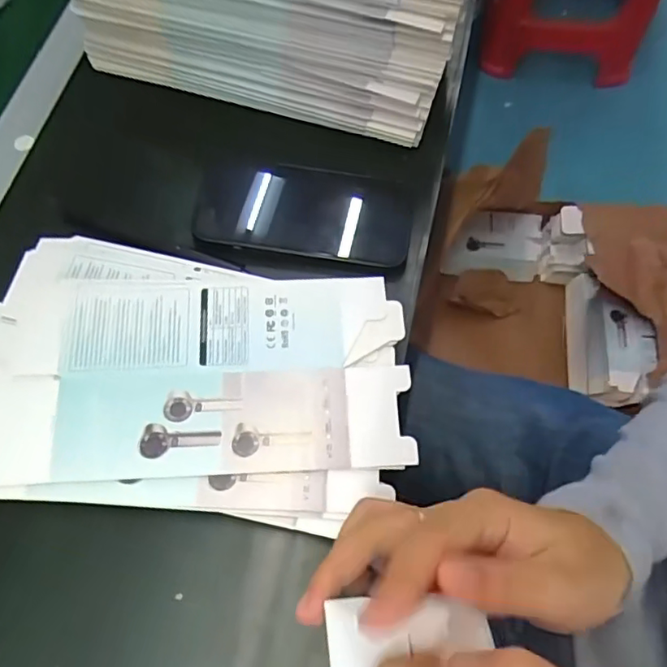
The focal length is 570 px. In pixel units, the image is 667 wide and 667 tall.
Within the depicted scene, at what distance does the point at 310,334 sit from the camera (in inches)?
13.27

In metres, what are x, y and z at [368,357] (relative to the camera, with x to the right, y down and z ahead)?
(0.020, 0.014, 0.335)

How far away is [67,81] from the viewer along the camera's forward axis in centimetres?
45.5

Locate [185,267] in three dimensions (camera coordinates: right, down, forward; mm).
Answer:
(-96, -42, 372)

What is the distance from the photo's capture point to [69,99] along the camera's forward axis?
0.462 m

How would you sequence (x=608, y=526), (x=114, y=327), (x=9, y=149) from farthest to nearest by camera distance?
(x=9, y=149) > (x=114, y=327) > (x=608, y=526)

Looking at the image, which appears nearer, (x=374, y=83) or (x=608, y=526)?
(x=608, y=526)

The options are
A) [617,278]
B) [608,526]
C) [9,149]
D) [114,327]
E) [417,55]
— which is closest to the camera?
[608,526]

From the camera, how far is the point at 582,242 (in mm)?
1146

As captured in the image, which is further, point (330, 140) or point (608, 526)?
point (330, 140)

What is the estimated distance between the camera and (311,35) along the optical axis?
1.290 ft

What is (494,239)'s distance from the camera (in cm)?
120.3

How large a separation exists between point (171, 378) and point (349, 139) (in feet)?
0.781

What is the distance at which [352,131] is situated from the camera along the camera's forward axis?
1.438 feet

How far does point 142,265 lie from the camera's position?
371 millimetres

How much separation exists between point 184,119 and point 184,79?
1.21 inches

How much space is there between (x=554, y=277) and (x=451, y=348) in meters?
0.277

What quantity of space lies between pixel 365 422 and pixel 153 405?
11.9 cm

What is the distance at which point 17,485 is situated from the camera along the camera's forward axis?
0.302 meters

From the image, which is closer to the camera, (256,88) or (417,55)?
(417,55)

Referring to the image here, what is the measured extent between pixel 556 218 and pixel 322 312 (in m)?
1.003

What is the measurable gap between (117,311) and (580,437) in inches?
14.42

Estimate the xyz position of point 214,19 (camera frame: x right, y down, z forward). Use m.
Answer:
(-0.083, -0.219, 0.409)
